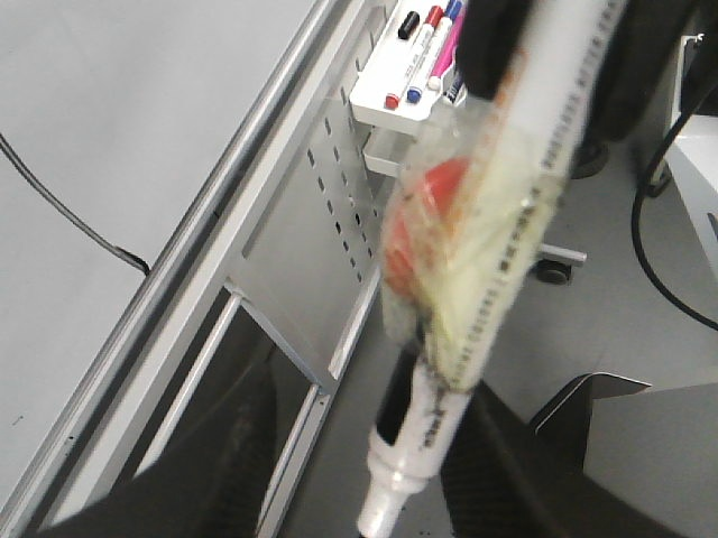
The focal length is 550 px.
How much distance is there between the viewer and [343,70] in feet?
1.805

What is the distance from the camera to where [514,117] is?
79 millimetres

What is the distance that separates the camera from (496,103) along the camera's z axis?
0.268 feet

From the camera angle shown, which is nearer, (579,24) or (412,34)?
(579,24)

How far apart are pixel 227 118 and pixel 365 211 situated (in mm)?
353

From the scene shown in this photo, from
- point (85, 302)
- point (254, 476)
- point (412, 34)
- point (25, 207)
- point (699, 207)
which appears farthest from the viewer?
point (412, 34)

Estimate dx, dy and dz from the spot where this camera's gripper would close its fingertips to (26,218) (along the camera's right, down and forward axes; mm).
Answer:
(-152, -46, 139)

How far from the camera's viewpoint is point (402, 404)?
0.333 feet

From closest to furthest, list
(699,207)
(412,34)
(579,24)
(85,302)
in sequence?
(579,24), (85,302), (699,207), (412,34)

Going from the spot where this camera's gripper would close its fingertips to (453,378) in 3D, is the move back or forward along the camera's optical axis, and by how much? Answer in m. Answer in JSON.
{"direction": "back", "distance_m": 0.022}

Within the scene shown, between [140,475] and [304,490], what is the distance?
104.7 centimetres

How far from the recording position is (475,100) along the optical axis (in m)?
0.089

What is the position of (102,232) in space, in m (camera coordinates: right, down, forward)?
(-0.138, -0.008, 0.300)

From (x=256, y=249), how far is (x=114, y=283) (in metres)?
0.156

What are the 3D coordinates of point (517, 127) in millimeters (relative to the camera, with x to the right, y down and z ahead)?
(22, -17, 79)

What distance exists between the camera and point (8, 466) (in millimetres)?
283

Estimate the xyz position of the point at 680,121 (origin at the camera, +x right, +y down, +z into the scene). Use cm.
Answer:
(20.2, -7.9, 35.1)

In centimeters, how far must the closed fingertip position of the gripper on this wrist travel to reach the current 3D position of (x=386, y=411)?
1.2

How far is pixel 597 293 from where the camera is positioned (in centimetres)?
116.0

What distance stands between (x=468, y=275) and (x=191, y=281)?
324 mm

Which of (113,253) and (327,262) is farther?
(327,262)

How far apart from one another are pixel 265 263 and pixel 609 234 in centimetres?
96.6

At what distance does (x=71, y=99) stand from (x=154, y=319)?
0.479ft

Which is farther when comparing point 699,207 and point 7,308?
point 699,207

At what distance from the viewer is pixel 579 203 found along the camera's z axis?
49.84 inches

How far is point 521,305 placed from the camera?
116.9 centimetres

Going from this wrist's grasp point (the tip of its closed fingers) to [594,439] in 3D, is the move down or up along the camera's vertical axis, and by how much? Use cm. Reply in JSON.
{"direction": "down", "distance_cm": 24.4}
